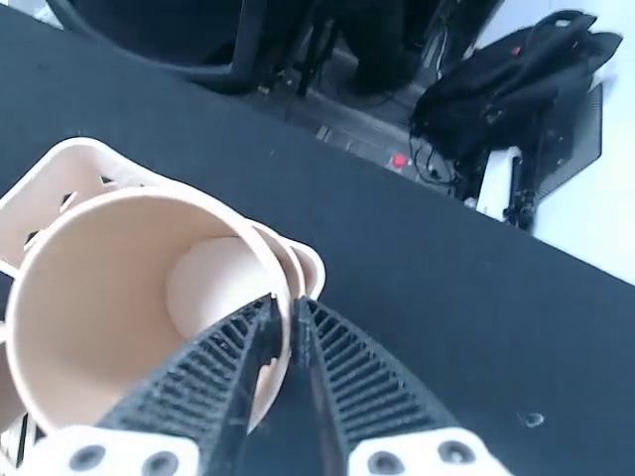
### Camera distance of the point at column 105, row 95?
41.3 cm.

### Camera distance of the point at column 144, row 454?
6.5 cm.

### Camera distance of the point at column 276, row 149?
42.8 cm.

### Camera distance of the point at column 210, row 42?
73.9 cm.

